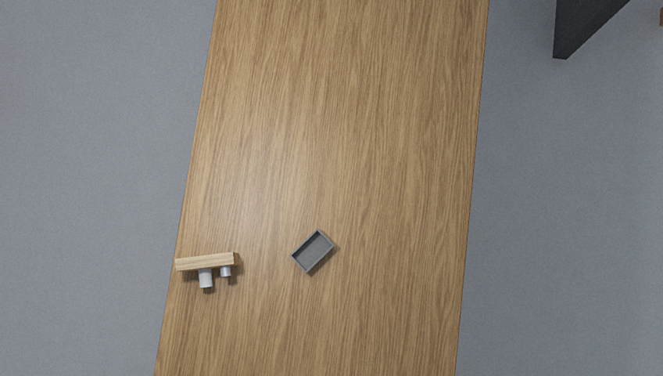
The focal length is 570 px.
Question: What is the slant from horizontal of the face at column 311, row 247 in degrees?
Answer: about 0 deg

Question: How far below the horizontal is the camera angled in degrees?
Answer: about 81 deg

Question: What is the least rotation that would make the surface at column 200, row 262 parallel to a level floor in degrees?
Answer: about 0 deg

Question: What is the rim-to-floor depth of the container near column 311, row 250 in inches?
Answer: about 0.9 in

